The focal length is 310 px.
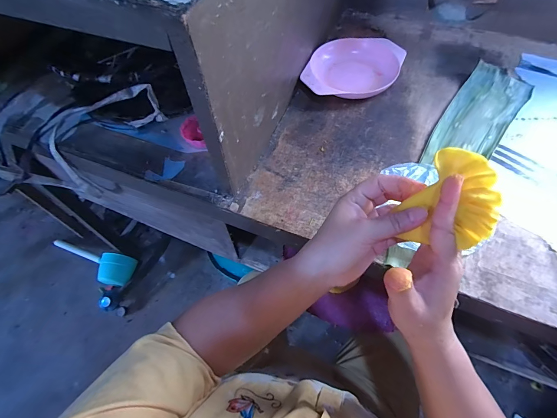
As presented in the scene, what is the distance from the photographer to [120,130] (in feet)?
1.642

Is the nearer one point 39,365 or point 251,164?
point 251,164

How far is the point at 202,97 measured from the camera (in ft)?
0.927

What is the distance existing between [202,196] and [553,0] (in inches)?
27.04

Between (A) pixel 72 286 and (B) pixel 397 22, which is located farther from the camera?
(A) pixel 72 286

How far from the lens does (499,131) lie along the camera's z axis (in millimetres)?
463

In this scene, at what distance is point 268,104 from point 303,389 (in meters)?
0.358

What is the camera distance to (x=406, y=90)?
1.706ft

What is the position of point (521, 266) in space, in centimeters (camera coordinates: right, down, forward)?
(28.1, 6.7, 35.4)

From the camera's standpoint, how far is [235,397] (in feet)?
0.980

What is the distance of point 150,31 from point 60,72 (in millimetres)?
438

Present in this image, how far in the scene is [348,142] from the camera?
0.464 m

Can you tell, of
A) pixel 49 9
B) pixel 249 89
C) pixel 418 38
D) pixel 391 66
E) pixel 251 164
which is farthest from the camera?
pixel 418 38

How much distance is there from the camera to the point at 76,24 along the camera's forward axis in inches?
10.30

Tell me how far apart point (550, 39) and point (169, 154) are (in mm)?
723

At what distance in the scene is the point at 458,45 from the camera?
0.577m

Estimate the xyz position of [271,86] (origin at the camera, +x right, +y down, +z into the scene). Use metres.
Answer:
(-0.009, -0.167, 0.419)

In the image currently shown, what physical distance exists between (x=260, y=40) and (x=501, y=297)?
1.278ft

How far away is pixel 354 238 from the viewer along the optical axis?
10.43 inches

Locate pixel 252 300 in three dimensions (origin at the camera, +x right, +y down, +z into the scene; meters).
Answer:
(-0.026, 0.091, 0.304)

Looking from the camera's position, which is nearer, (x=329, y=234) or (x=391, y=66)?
(x=329, y=234)

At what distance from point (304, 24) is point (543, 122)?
1.291ft

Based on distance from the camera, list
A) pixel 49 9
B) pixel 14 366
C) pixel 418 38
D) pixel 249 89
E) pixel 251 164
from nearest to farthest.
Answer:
pixel 49 9, pixel 249 89, pixel 251 164, pixel 418 38, pixel 14 366
